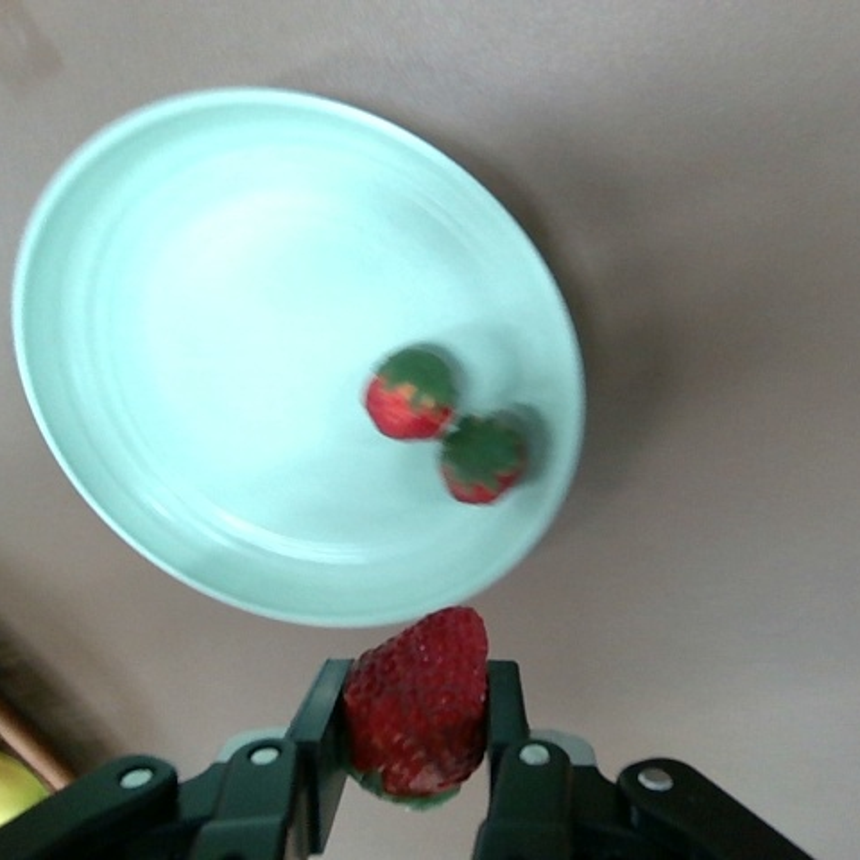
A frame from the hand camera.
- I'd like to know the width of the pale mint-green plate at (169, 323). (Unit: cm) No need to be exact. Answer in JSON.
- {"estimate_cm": 20}
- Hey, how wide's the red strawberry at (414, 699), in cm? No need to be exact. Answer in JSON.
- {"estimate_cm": 3}
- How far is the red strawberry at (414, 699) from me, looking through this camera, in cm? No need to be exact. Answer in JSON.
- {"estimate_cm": 14}
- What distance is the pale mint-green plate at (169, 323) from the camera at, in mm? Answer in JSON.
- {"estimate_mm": 252}
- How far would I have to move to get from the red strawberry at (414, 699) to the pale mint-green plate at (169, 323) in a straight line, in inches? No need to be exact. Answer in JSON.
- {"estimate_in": 7}
